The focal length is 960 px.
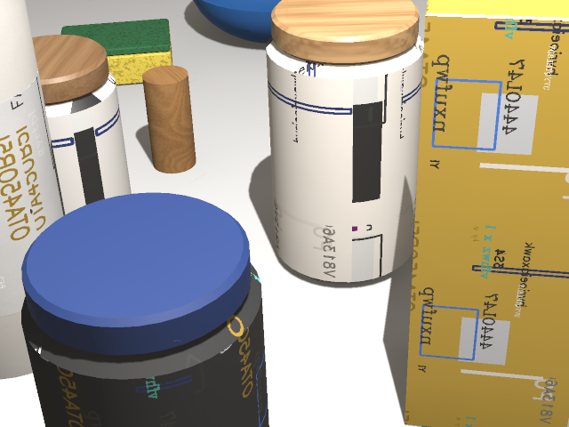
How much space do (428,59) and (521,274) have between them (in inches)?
4.08

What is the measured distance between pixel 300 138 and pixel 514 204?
0.149m

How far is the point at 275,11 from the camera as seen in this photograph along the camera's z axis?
0.498 m

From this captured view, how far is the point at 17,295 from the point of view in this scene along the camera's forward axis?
0.469 metres

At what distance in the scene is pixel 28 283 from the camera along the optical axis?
30.8cm

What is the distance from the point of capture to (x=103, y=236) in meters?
0.328

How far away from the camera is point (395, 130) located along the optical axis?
498 millimetres

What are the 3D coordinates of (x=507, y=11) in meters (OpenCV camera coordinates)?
(0.080, -0.072, 0.344)

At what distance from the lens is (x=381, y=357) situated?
0.497m

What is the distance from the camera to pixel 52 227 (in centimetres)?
33.3

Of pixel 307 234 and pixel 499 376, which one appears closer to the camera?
pixel 499 376

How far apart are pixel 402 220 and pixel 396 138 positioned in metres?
0.055

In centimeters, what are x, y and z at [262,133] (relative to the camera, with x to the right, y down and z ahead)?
(-1.6, -5.8, 70.4)

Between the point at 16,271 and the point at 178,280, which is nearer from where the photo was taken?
the point at 178,280

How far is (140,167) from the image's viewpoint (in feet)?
2.192

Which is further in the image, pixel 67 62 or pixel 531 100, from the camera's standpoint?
pixel 67 62

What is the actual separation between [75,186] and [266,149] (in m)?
0.179
